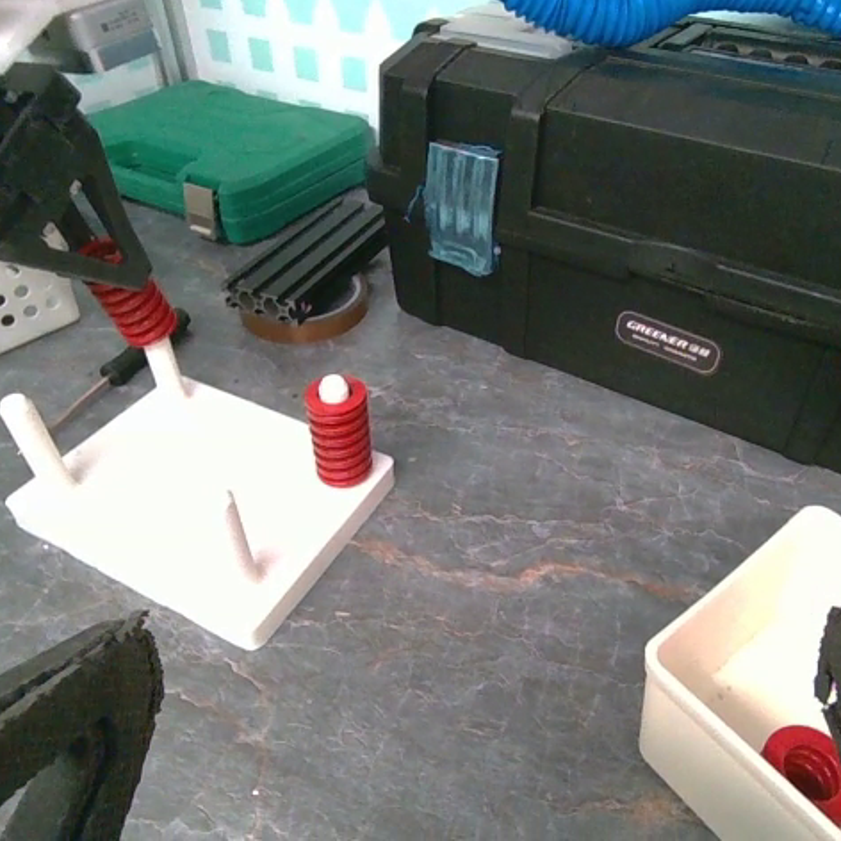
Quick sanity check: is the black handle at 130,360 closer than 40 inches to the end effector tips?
yep
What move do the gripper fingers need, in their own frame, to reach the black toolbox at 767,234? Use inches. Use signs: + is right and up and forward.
+5.5, +0.2, +10.5
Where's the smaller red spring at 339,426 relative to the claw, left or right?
left
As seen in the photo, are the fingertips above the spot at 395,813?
yep
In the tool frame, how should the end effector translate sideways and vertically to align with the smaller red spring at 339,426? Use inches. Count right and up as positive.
-2.4, -3.1
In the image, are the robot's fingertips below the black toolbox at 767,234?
yep
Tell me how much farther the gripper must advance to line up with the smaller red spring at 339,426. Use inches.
8.9
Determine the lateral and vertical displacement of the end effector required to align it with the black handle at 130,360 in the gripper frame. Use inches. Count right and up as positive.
-8.5, -3.7
